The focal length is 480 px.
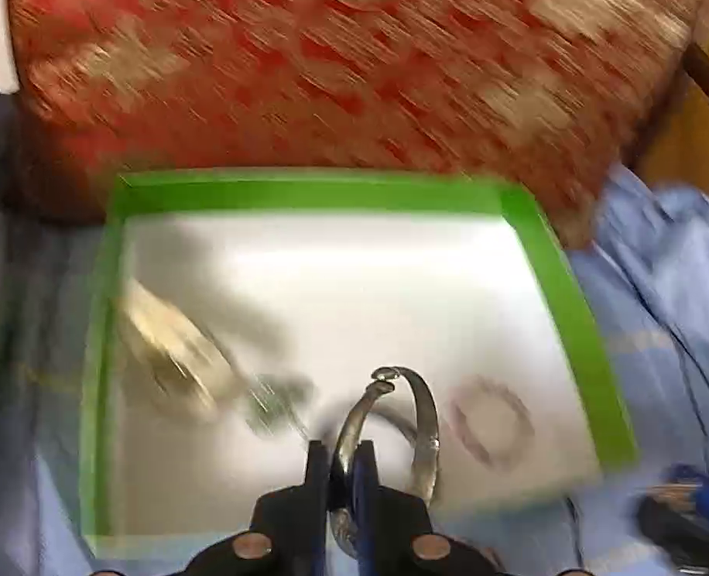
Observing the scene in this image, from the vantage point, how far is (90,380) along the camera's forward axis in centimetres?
18.1

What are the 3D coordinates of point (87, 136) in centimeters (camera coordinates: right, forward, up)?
(-15.5, 23.9, 9.3)

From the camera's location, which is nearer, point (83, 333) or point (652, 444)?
point (83, 333)

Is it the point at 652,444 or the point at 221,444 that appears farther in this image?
the point at 652,444

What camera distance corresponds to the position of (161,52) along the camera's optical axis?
0.684 feet

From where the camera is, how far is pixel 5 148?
0.27 metres

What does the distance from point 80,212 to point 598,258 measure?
437mm

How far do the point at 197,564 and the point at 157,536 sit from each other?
0.576 ft

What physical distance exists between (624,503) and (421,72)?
30.5 centimetres

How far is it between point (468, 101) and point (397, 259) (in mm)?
133

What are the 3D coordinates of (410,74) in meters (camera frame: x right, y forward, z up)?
(0.030, 0.236, 0.115)

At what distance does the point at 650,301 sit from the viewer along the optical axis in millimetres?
363

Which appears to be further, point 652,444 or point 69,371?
point 652,444

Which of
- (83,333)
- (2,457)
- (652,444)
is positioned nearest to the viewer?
(2,457)

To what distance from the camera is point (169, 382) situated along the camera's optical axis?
0.25 metres

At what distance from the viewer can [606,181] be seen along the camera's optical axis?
327 millimetres

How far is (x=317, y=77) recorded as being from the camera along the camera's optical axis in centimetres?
23.3

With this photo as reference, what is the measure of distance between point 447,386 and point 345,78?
0.640ft

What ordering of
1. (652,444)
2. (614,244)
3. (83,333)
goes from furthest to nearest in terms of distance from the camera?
(614,244)
(652,444)
(83,333)

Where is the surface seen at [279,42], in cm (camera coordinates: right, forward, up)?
(-3.6, 21.5, 12.4)

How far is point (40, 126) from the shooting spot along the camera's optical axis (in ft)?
0.78

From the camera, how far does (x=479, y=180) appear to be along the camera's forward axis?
30.4 cm

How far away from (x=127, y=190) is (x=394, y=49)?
0.561ft
